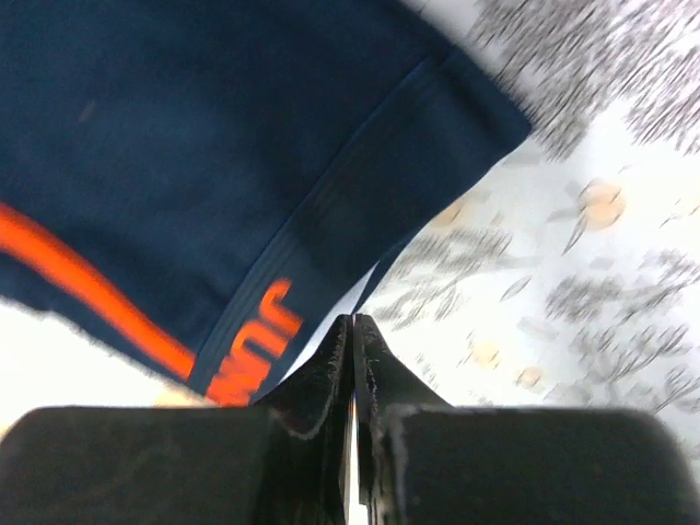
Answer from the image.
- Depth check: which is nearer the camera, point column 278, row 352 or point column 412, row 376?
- Point column 412, row 376
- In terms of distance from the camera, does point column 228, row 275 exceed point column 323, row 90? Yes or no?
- Yes
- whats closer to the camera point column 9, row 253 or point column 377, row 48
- Point column 377, row 48
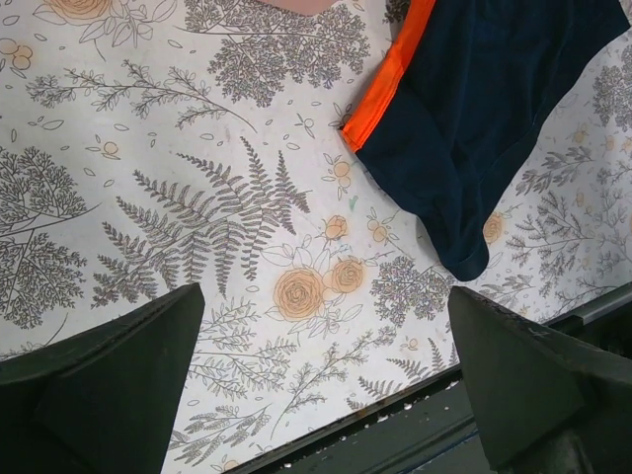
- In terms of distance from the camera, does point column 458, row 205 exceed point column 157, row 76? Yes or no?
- Yes
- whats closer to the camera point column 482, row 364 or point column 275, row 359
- Point column 482, row 364
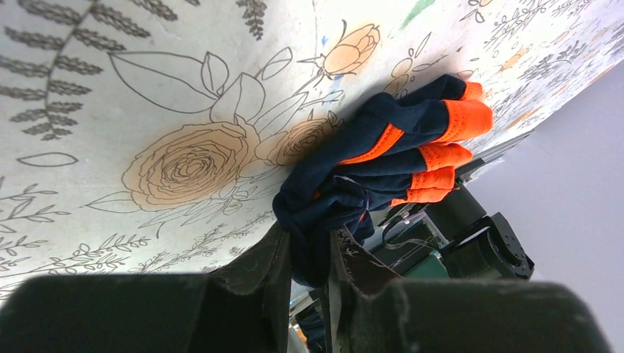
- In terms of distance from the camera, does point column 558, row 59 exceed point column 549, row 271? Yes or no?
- No
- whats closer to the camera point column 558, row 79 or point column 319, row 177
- Point column 319, row 177
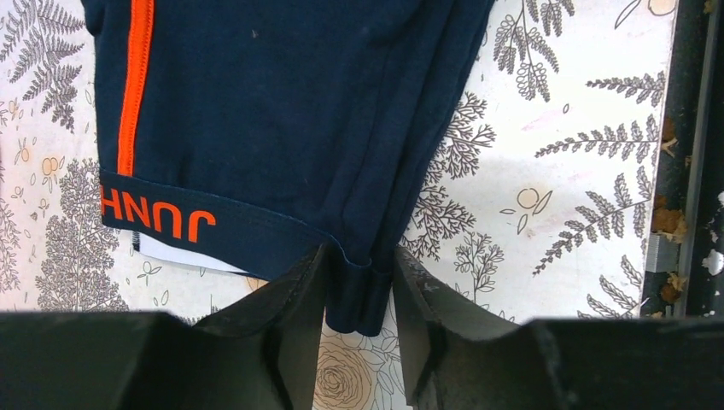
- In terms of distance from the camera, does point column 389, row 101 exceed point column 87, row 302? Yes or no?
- No
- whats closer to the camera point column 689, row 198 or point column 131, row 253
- Point column 689, row 198
